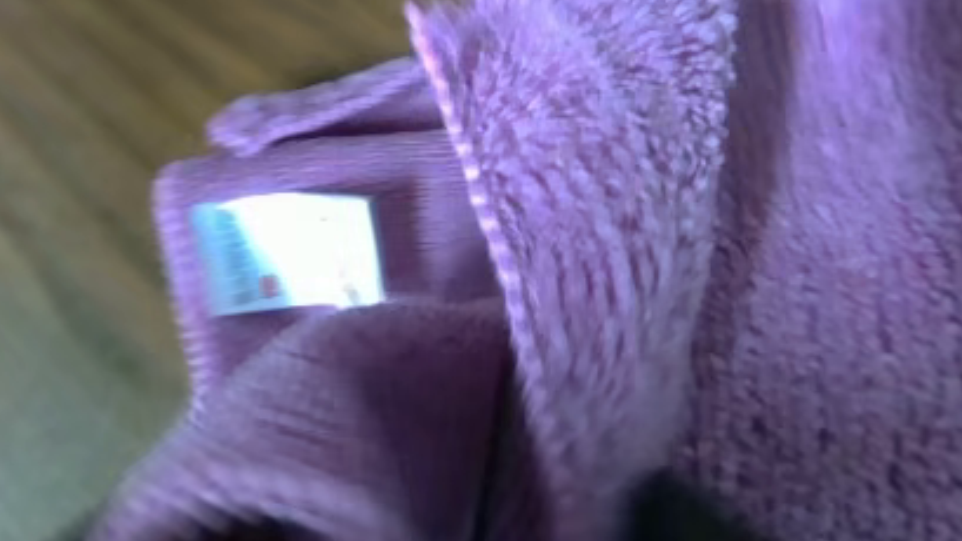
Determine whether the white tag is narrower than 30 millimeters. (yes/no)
yes
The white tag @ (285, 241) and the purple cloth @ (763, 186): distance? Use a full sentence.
Going straight from the white tag @ (285, 241) to the purple cloth @ (763, 186) covers 79 millimeters.
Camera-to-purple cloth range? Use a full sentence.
Seen from the camera, the purple cloth lies at a depth of 123 millimeters.
